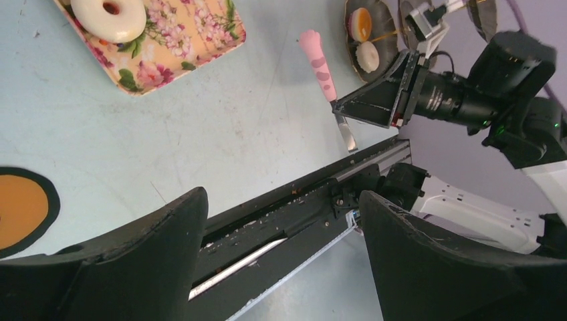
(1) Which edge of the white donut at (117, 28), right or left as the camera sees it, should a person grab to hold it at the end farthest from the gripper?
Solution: Left
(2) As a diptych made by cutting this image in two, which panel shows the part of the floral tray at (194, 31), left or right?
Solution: Left
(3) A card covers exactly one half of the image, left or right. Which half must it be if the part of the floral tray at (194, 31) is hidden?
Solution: Left
